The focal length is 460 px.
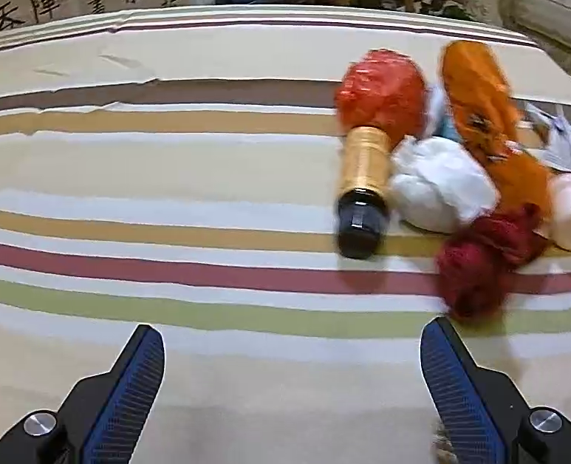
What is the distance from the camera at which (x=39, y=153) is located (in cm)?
24.5

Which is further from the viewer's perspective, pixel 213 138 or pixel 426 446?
pixel 213 138

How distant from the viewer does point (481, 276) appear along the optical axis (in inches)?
5.95

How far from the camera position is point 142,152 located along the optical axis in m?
0.24

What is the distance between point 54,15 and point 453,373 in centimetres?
101.8

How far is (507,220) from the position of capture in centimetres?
17.1

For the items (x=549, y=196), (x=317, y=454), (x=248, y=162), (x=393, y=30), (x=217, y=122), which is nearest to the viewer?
(x=317, y=454)

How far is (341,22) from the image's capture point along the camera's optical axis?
0.39 meters

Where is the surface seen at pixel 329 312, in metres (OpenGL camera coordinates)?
(0.017, -0.031, -0.171)

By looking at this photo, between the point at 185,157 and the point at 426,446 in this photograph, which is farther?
the point at 185,157

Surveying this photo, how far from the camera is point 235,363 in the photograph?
15.6cm

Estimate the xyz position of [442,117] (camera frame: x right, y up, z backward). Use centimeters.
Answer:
(8.9, 6.5, -24.0)

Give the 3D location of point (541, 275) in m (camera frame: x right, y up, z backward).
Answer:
(0.115, -0.020, -0.179)

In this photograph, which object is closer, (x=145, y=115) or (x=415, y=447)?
(x=415, y=447)

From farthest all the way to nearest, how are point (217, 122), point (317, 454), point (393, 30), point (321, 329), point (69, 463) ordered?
point (393, 30), point (217, 122), point (321, 329), point (317, 454), point (69, 463)

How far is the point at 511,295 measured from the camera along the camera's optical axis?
17.3 centimetres

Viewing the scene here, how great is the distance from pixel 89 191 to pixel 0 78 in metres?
0.22

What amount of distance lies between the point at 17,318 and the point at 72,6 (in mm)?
913

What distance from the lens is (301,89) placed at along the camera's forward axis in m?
0.29

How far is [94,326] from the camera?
0.16 meters

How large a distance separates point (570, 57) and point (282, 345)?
1.65 metres

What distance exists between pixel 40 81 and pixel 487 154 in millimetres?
331

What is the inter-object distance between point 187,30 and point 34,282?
28.6cm
